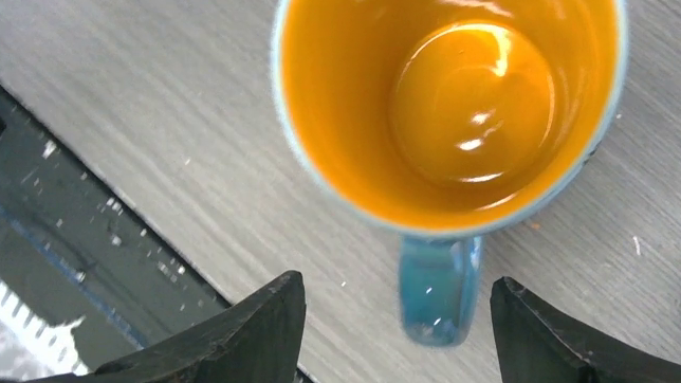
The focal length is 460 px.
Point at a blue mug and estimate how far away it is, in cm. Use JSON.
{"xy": [491, 142], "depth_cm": 19.6}
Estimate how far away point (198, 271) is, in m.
0.273
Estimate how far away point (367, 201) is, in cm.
12.0
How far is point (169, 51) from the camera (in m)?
0.256
